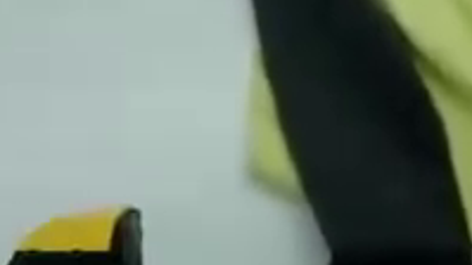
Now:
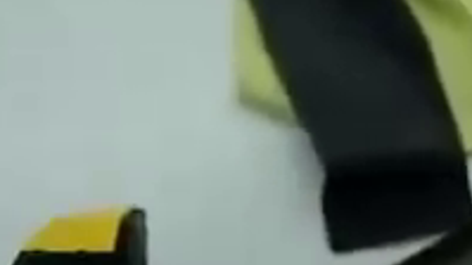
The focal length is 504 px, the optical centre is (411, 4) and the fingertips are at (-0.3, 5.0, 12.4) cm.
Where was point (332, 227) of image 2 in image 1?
out of view
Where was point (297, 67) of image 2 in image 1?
[310, 147]
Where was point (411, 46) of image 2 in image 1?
[426, 131]
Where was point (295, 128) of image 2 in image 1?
[303, 207]
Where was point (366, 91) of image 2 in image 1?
[377, 176]
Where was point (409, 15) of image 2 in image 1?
[426, 99]
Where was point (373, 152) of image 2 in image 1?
[380, 240]
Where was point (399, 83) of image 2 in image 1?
[411, 170]
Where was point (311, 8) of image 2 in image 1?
[328, 85]
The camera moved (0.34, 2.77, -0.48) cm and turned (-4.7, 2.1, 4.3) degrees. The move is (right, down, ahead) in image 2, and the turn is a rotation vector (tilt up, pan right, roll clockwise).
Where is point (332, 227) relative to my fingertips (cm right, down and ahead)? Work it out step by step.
Match in image 1: out of view, so can't triangulate
Estimated depth: about 25.3 cm
Right of the camera: about -4.3 cm
Down from the camera: about 12.2 cm
From the fingertips = (right, down, depth) - fingertips = (-4.3, 12.2, 25.3) - (-0.3, 5.0, 12.4) = (-4.0, 7.2, 12.9) cm
Between the fingers? no
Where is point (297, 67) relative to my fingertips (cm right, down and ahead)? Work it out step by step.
Match in image 1: (310, 147)
Lens distortion: too large to triangulate
Estimated depth: about 29.1 cm
Right of the camera: about -6.7 cm
Down from the camera: about 3.8 cm
From the fingertips = (right, down, depth) - fingertips = (-6.7, 3.8, 29.1) - (-0.3, 5.0, 12.4) = (-6.4, -1.2, 16.7) cm
Between the fingers? no
